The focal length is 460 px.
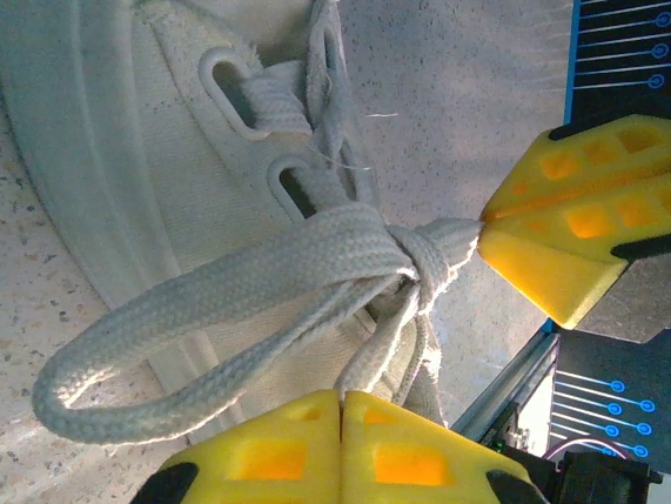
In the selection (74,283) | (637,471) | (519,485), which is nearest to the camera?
(519,485)

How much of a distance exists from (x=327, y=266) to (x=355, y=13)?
18.0 centimetres

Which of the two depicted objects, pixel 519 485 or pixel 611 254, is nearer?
pixel 519 485

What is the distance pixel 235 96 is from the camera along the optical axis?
115mm

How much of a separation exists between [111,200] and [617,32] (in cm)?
71.1

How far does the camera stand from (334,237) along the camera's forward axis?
9.7 centimetres

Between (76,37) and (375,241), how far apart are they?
7.9 centimetres

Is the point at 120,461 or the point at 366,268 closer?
the point at 366,268

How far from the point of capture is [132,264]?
0.389 feet

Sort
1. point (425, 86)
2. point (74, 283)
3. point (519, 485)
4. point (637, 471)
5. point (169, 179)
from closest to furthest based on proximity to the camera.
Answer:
point (519, 485) < point (169, 179) < point (74, 283) < point (425, 86) < point (637, 471)

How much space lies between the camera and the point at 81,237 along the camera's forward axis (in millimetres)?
123

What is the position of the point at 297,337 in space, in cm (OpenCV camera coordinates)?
(-0.8, 1.7, 9.3)

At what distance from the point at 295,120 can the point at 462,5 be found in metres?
0.263

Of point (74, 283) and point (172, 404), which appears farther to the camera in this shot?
point (74, 283)

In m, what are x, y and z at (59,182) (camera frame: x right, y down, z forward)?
(-0.071, -0.018, 0.116)

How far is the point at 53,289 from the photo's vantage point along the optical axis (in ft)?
0.433

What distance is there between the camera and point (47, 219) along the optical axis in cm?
12.9

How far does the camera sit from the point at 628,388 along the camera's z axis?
657 millimetres

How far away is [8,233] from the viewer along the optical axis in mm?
122

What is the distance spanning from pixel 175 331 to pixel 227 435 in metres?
0.027

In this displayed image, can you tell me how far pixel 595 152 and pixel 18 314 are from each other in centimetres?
17.8

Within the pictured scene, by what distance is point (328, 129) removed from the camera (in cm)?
12.4

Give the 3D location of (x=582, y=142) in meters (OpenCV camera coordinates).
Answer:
(0.078, -0.035, 0.144)
